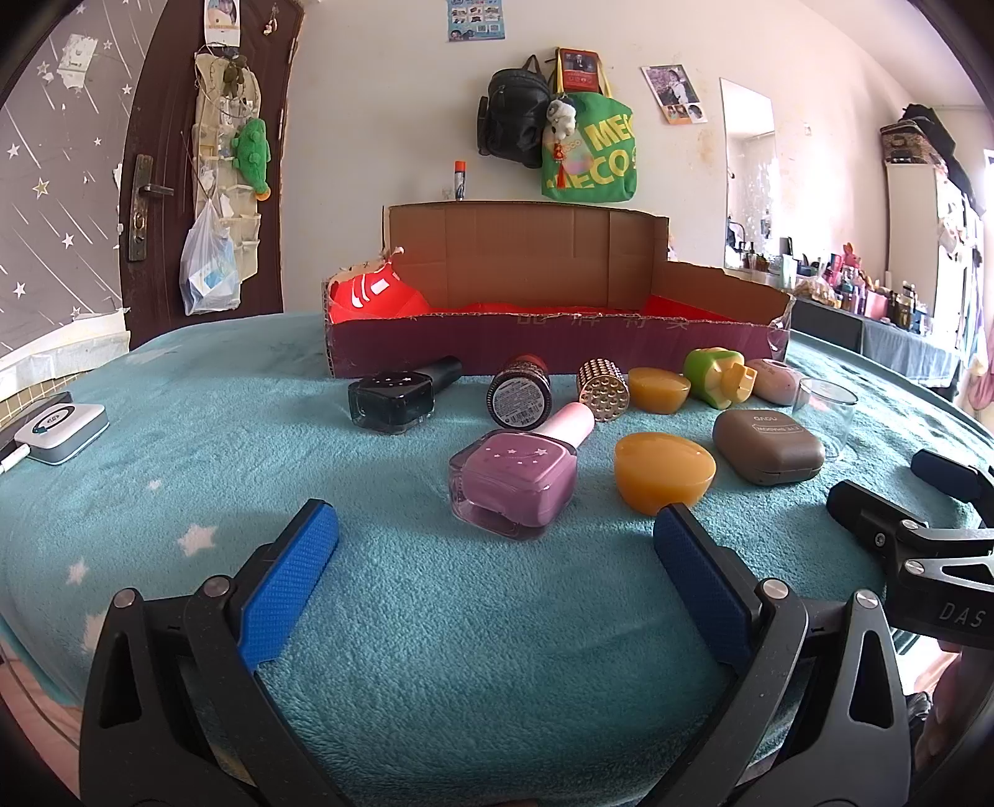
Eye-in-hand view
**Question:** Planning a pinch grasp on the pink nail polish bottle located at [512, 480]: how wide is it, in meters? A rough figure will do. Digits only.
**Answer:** 0.04

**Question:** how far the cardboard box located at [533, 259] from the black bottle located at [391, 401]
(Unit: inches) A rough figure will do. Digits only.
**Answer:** 14

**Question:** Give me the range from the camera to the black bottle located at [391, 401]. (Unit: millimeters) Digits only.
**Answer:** 164

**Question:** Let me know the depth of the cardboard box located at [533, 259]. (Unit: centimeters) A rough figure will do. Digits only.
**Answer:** 46

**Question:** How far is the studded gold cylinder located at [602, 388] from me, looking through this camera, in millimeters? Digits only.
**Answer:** 179

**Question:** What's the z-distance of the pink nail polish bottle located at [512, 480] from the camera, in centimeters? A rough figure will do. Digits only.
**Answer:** 11

